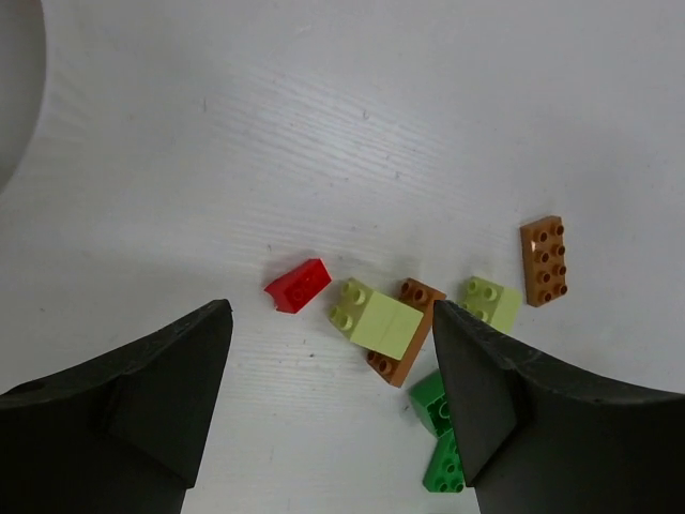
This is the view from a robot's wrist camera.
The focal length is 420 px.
With a dark bar growing down from the image's top, would the orange-brown brick located at [543, 235] stay uncovered longer than the pale green brick located at [377, 321]? no
If this photo is mirrored horizontally, which side of the orange-brown brick located at [543, 235] will the pale green brick located at [377, 321] be on, left or right? right
To bring the orange-brown brick located at [543, 235] into the middle of the view after focusing on the pale green brick located at [377, 321], should I tell the operator to pan right or left? right
If you rotated this photo by 180 degrees, would the pale green brick located at [377, 321] be the higher of the two, compared with the orange-brown brick located at [543, 235]? yes
Suppose a robot must pull the small green curved brick located at [493, 302], not push it, so it ends up further off-centre in the image. Which side of the small green curved brick located at [493, 302] should the gripper hold, right or left? right
